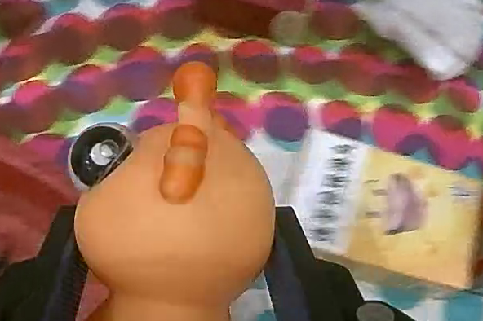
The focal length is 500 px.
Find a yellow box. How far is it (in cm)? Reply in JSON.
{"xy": [393, 217], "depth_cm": 18.6}
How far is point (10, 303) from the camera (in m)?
0.079
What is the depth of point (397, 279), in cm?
18.1
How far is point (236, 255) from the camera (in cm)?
9.6
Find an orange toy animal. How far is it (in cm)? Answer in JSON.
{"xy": [176, 231], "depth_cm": 9.3}
